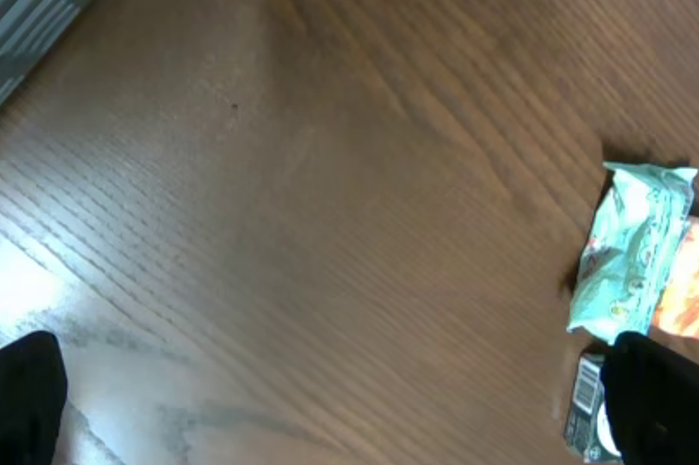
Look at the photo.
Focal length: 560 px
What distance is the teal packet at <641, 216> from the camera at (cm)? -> 33.1 centimetres
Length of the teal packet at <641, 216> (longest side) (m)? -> 0.109 metres
